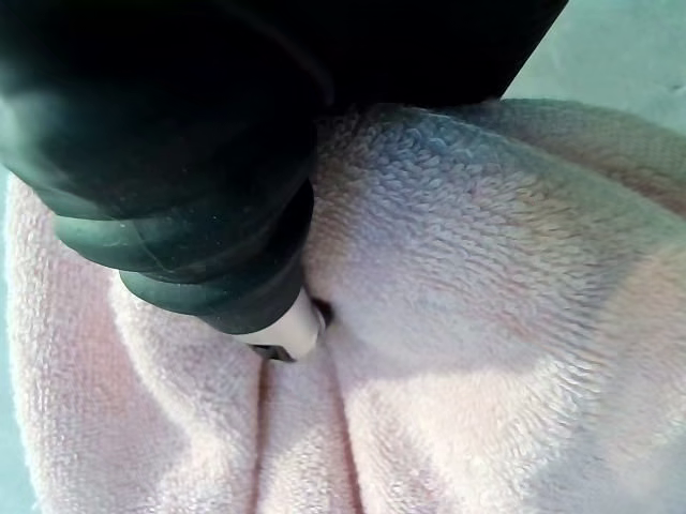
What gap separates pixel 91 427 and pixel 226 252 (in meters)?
0.063

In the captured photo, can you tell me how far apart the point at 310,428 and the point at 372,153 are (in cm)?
7.6

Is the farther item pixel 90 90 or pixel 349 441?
pixel 349 441

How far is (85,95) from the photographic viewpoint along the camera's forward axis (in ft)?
0.124

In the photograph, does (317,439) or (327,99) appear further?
(317,439)

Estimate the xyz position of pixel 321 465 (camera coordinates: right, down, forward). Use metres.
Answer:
(-0.004, 0.055, 0.092)

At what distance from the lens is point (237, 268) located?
0.063 metres

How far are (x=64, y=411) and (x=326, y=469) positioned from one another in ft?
0.227

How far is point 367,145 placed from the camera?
0.067 meters

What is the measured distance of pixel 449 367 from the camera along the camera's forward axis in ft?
0.277

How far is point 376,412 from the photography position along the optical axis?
95 millimetres

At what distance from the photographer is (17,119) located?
0.123ft

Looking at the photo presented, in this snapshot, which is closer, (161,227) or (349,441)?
(161,227)

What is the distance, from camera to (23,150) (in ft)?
0.135

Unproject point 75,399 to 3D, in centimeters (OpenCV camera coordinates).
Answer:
(-6.4, 3.2, 8.1)

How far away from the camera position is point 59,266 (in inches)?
3.09

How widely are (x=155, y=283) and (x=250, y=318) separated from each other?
19 millimetres

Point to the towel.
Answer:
(482, 322)
